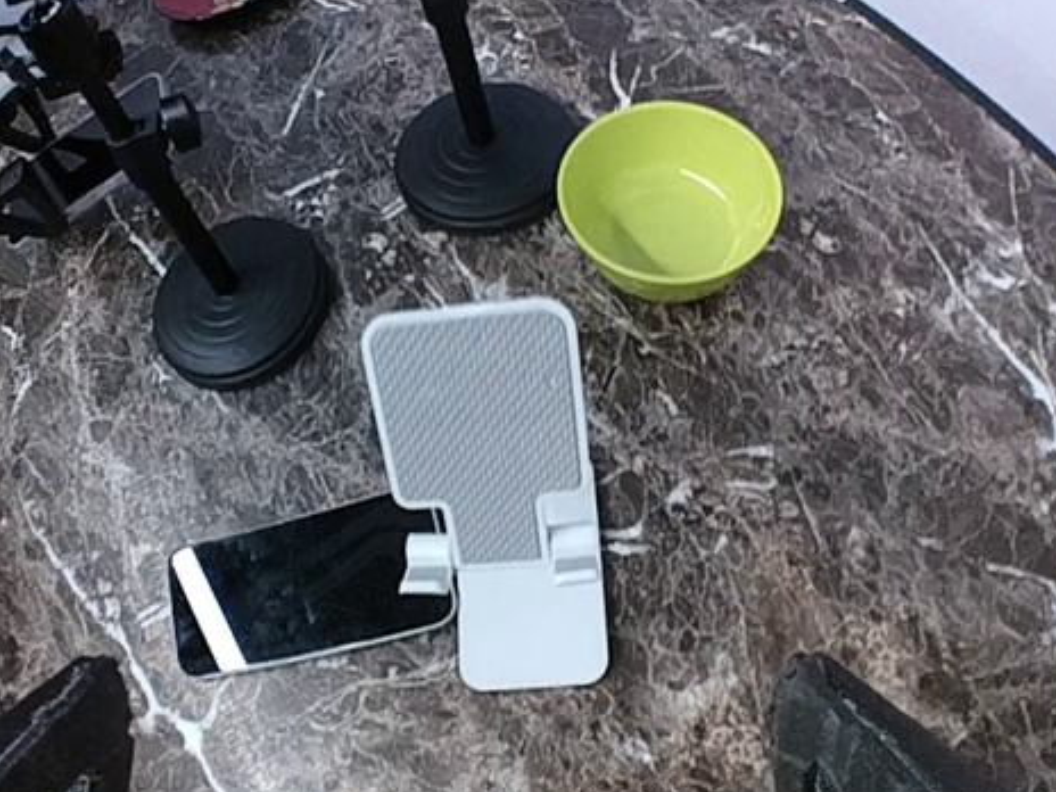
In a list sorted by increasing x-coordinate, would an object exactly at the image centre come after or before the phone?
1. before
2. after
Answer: 2
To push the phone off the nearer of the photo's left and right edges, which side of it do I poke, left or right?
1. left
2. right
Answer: 2
